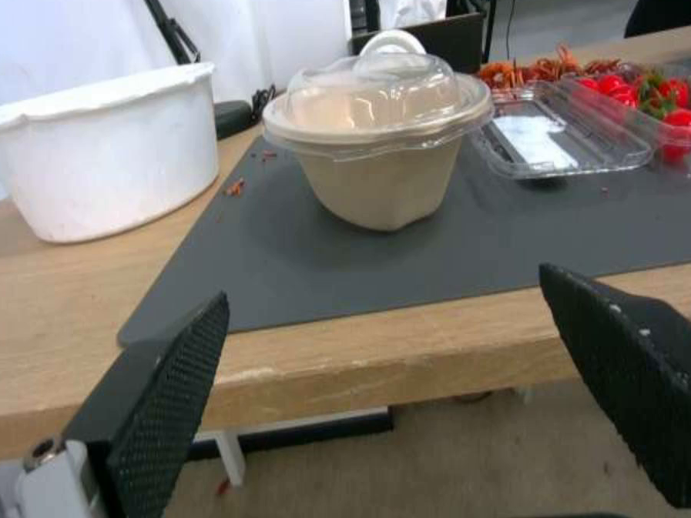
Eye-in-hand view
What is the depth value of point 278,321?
217 mm
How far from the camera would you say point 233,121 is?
611 mm
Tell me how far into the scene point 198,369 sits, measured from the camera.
98 mm
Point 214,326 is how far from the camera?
109 mm
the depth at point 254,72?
757 mm
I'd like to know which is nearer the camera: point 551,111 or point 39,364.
point 39,364
